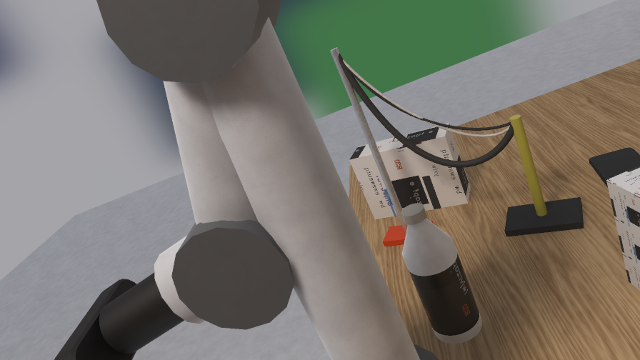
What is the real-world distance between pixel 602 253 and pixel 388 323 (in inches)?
17.84

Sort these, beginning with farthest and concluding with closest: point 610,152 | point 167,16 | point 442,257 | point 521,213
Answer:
point 610,152
point 521,213
point 442,257
point 167,16

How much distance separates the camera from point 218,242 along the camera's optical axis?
0.355 metres

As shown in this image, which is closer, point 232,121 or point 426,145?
point 232,121

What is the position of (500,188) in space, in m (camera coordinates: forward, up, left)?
(0.954, -0.016, -0.359)

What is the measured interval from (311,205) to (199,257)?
0.096 metres

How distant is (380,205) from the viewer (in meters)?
1.026

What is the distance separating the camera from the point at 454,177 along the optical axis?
934 mm

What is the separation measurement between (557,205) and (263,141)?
2.143 feet

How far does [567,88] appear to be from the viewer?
1256 mm

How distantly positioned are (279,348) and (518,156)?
4.719 feet

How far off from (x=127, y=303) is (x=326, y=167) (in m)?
0.220

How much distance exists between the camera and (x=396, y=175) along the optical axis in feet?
3.204

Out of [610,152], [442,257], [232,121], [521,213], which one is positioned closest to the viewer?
[232,121]

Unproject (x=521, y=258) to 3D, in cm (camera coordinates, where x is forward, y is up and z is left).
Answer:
(74.5, -12.2, -31.4)

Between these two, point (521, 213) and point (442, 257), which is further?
point (521, 213)

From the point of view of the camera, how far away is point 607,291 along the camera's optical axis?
62.1 cm

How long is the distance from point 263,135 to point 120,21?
10.8cm

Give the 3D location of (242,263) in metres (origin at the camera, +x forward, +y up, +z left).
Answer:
(0.361, -0.063, 0.058)

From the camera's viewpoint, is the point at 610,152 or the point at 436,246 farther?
the point at 610,152

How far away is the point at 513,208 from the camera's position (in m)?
0.844

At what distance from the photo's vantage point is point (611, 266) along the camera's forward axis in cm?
65.7

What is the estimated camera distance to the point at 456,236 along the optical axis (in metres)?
0.867
